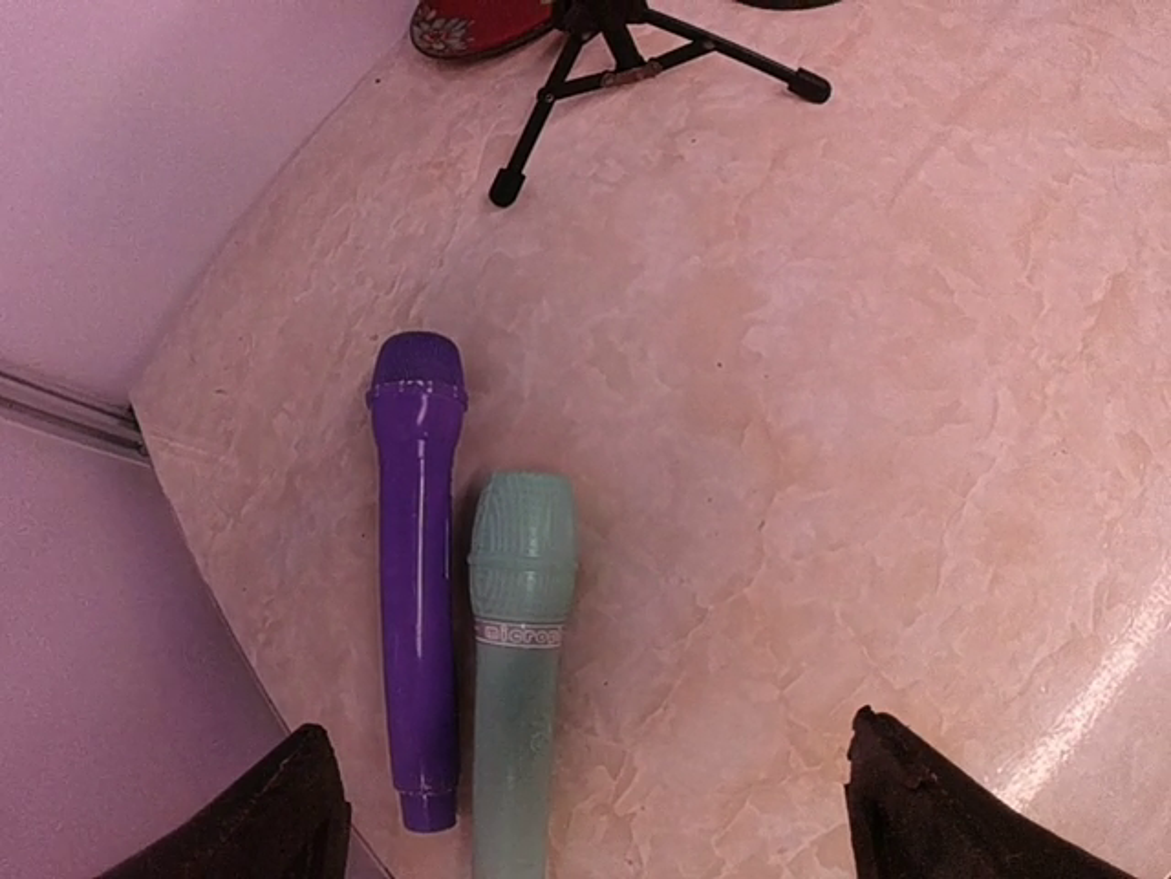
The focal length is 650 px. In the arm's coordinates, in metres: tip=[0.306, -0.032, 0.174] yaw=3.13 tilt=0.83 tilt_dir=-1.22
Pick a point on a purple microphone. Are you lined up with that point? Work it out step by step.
Purple microphone: pixel (416, 398)
Going straight down, the gripper lands at: (745, 678)
Gap right in the picture ≈ -0.128 m
Gap up in the picture ≈ 0.124 m
Picture right, in the arm's axes = (cos(yaw), sin(yaw)) = (cos(3.13), sin(3.13)) = (-1.000, 0.012)
Picture up, in the arm's axes = (-sin(yaw), cos(yaw)) = (-0.012, -1.000)
Move = gap right * picture right + gap up * picture up = -0.128 * (-1.000, 0.012) + 0.124 * (-0.012, -1.000) = (0.127, -0.126) m
Goal = tip + move = (0.306, -0.032) + (0.127, -0.126) = (0.433, -0.158) m
Length of the move = sqrt(0.127^2 + (-0.126)^2) = 0.179 m
Lined up (within 0.02 m)? 0.179 >= 0.02, so no
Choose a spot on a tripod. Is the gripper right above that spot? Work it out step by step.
Tripod: pixel (802, 81)
Going straight down, the gripper lands at: (745, 678)
Gap right in the picture ≈ 0.066 m
Gap up in the picture ≈ 0.279 m
Picture right, in the arm's axes = (cos(yaw), sin(yaw)) = (cos(3.13), sin(3.13)) = (-1.000, 0.012)
Picture up, in the arm's axes = (-sin(yaw), cos(yaw)) = (-0.012, -1.000)
Move = gap right * picture right + gap up * picture up = 0.066 * (-1.000, 0.012) + 0.279 * (-0.012, -1.000) = (-0.069, -0.278) m
Goal = tip + move = (0.306, -0.032) + (-0.069, -0.278) = (0.237, -0.310) m
Length of the move = sqrt((-0.069)^2 + (-0.278)^2) = 0.286 m
Lined up (within 0.02 m)? 0.286 >= 0.02, so no
